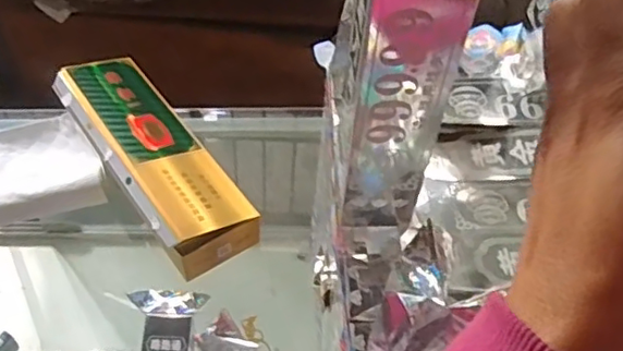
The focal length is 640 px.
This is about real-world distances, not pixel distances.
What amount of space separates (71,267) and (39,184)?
0.262 meters

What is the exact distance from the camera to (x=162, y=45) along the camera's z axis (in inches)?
61.07

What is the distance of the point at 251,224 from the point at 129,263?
12.19 inches

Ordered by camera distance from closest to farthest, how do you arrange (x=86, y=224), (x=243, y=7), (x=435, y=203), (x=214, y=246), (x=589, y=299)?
(x=589, y=299), (x=435, y=203), (x=214, y=246), (x=86, y=224), (x=243, y=7)

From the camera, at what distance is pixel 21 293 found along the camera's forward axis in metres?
0.828

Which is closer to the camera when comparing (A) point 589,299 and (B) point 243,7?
(A) point 589,299

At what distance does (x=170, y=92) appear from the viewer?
5.148ft

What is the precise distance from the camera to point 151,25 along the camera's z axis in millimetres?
1531

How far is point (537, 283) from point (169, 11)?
57.47 inches

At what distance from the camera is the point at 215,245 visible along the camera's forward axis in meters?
0.597

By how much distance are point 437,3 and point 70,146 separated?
534mm

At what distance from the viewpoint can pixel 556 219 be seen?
0.217m

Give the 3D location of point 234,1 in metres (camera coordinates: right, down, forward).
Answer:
(-0.197, -0.431, 1.615)

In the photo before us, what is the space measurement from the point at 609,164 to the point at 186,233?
41.5 cm

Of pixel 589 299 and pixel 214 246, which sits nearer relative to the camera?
pixel 589 299

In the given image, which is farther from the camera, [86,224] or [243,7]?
[243,7]

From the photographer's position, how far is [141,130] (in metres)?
0.638

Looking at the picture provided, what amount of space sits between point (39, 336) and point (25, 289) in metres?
0.080

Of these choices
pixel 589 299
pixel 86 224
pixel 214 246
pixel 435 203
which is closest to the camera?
pixel 589 299

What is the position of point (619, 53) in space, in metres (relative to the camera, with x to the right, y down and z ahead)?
(0.092, -0.036, 0.214)

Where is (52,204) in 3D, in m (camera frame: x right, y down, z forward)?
(-0.261, 0.028, 0.617)

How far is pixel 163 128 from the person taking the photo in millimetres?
650

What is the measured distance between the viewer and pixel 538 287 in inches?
8.54
